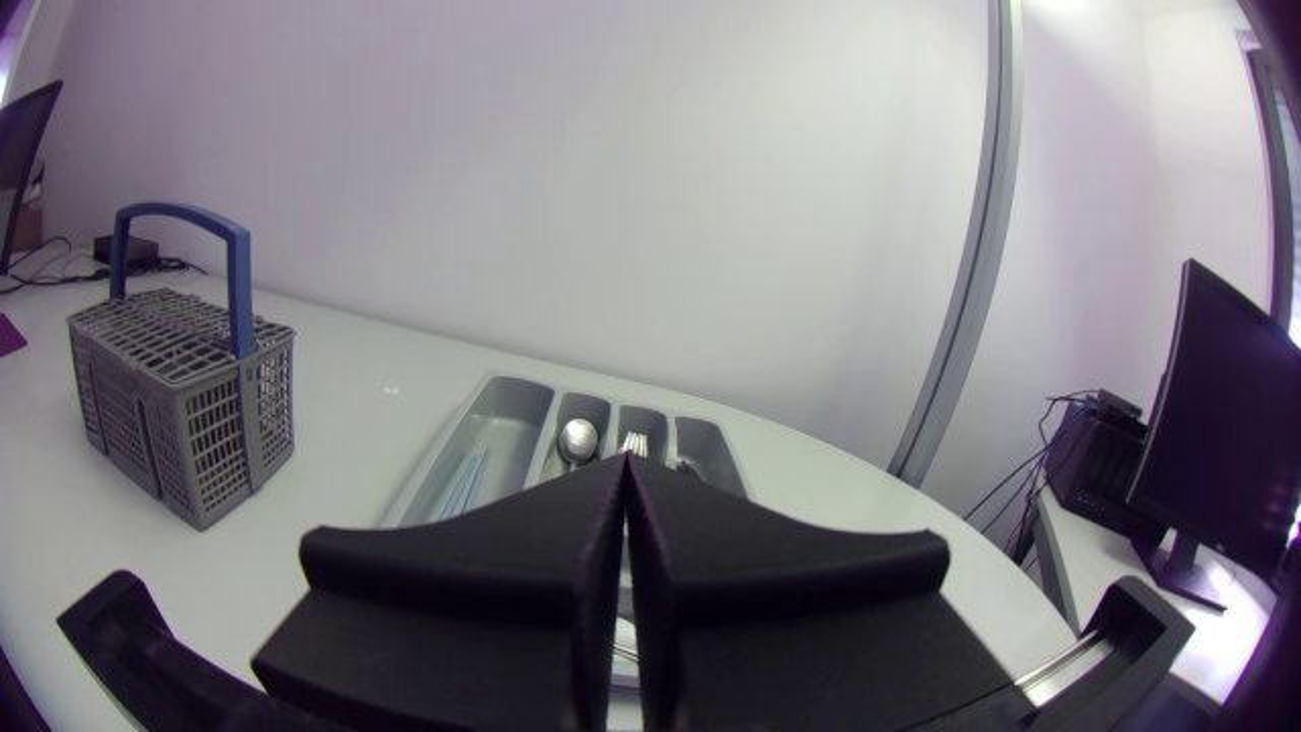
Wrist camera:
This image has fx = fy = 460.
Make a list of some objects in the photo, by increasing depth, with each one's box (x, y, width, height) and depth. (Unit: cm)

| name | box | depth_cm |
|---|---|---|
| gray cutlery tray | [380, 376, 366, 153] | 48.0 |
| silver spoon | [557, 419, 43, 49] | 48.6 |

